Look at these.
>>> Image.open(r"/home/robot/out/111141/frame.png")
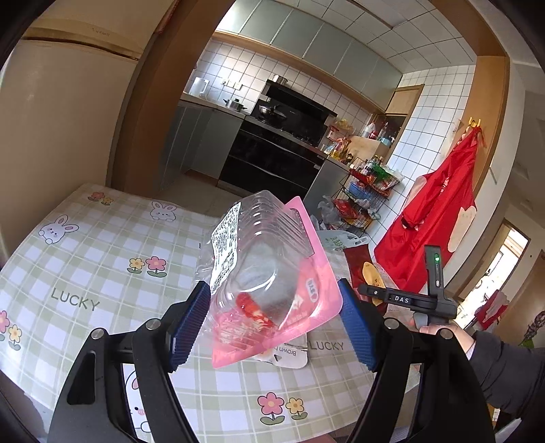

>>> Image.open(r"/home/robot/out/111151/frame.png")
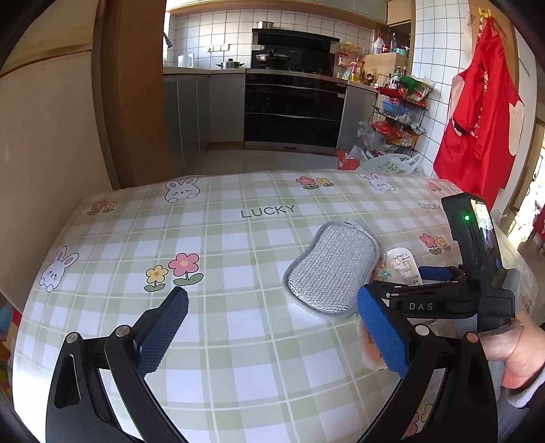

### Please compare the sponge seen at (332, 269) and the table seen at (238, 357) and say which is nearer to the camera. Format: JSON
{"value": "table"}

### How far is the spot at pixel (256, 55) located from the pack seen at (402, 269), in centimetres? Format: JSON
{"value_cm": 232.8}

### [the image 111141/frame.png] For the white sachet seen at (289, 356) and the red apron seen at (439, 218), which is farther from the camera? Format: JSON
{"value": "red apron"}

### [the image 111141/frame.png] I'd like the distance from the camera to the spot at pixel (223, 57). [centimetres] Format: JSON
{"value_cm": 189.8}

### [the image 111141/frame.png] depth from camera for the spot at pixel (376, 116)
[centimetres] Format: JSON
{"value_cm": 213.3}

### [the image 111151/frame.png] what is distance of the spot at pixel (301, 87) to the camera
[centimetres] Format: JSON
{"value_cm": 154.4}

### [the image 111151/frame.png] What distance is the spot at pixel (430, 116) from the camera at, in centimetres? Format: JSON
{"value_cm": 103.0}

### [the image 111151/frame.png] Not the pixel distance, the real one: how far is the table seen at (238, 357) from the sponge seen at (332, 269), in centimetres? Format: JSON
{"value_cm": 14.6}

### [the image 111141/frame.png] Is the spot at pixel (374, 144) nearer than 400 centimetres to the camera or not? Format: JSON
{"value": true}

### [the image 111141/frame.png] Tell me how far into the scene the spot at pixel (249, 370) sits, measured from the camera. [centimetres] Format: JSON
{"value_cm": 26.3}

